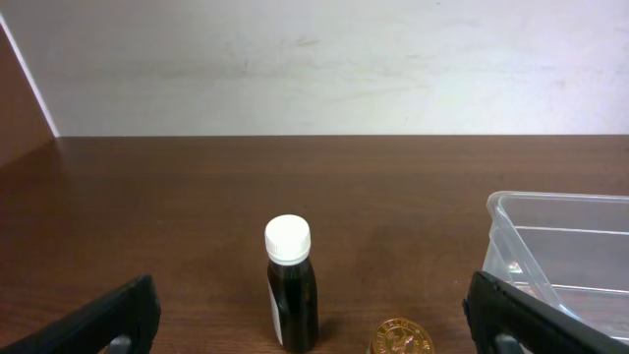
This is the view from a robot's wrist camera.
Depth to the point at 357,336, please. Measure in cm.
Approximately 26.2 centimetres.

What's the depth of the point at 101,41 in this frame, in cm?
Roughly 55.1 centimetres from the viewpoint.

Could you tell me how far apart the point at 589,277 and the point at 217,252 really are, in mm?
The distance is about 364 millimetres.

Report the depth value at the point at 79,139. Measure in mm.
635 millimetres from the camera.

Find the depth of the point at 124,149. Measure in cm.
Close to 58.5 centimetres.

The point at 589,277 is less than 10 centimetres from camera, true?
No.

